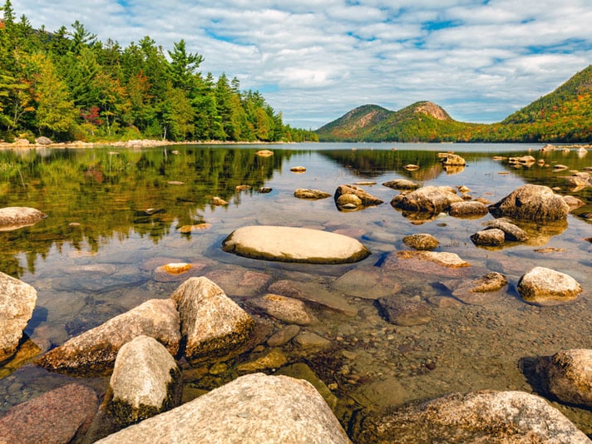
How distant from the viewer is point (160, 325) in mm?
5167

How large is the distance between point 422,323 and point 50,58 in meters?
94.9

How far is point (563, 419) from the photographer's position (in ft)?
11.0

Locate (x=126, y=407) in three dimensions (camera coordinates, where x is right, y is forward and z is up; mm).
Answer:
(-1836, 3738, -2016)

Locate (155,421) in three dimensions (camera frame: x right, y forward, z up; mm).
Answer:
(-1260, 3101, -1797)

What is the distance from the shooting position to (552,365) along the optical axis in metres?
4.63

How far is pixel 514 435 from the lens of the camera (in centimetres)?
332

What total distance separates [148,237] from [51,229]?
3.39m

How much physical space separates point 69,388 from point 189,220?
29.2 ft

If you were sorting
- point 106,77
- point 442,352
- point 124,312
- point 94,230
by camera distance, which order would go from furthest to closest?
point 106,77 → point 94,230 → point 124,312 → point 442,352

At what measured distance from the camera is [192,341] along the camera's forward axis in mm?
5057

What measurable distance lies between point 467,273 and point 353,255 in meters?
2.65

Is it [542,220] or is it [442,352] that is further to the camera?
[542,220]

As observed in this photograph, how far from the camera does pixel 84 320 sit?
5.76 metres

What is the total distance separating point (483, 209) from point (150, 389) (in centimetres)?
1519

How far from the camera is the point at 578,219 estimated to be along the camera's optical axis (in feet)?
45.5

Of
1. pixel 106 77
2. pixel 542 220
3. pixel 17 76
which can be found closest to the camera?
pixel 542 220

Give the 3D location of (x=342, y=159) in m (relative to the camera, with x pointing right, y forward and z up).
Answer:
(7.77, 57.47, 10.41)

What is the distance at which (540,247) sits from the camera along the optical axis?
10.3 meters

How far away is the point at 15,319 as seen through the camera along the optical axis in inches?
198

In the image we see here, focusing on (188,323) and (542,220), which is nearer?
(188,323)

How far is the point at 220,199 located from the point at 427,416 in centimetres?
1422

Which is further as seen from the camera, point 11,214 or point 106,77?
point 106,77
